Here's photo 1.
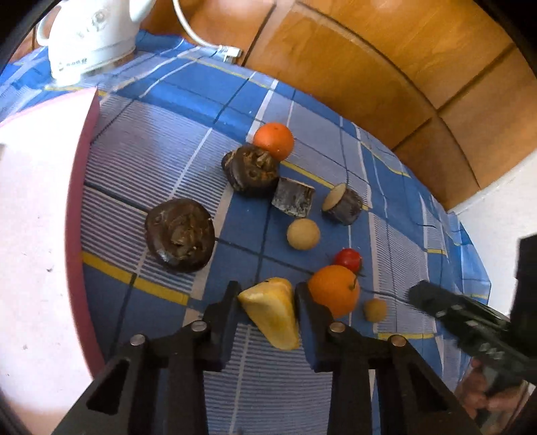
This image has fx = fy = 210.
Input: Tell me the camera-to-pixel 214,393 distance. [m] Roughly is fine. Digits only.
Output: 0.10
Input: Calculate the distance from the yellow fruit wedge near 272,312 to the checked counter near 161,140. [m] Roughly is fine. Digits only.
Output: 0.16
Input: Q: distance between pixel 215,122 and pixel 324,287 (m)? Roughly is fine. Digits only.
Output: 0.18
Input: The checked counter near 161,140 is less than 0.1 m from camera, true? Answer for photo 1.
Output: no
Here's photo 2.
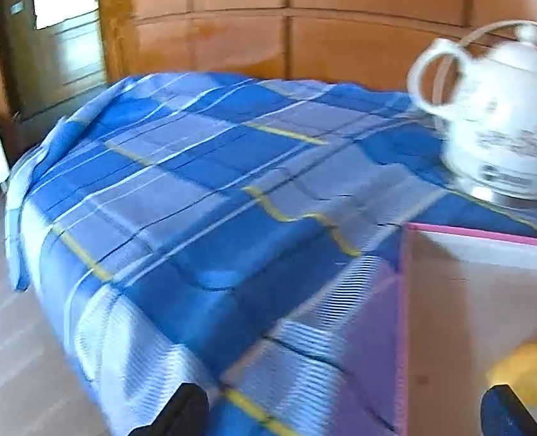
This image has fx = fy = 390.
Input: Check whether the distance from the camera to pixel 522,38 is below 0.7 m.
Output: yes
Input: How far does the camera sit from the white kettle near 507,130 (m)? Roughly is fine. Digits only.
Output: 0.33
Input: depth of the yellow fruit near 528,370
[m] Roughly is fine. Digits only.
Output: 0.17
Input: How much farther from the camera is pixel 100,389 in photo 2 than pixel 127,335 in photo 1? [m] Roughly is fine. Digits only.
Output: 0.19
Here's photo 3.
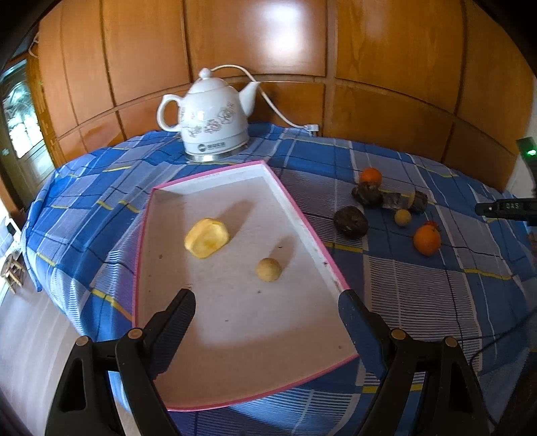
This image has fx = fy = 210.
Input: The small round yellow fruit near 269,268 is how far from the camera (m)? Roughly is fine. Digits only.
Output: 0.19
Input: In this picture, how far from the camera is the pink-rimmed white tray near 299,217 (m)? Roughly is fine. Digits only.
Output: 0.23
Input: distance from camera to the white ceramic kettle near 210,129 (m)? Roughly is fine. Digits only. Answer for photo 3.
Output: 0.35
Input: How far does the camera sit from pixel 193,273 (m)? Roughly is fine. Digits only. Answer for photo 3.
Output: 0.21
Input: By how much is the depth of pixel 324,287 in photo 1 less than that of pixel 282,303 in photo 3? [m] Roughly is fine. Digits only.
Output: 0.05
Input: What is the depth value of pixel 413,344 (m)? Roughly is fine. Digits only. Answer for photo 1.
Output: 0.19
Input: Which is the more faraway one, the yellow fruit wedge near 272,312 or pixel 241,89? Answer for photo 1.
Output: pixel 241,89
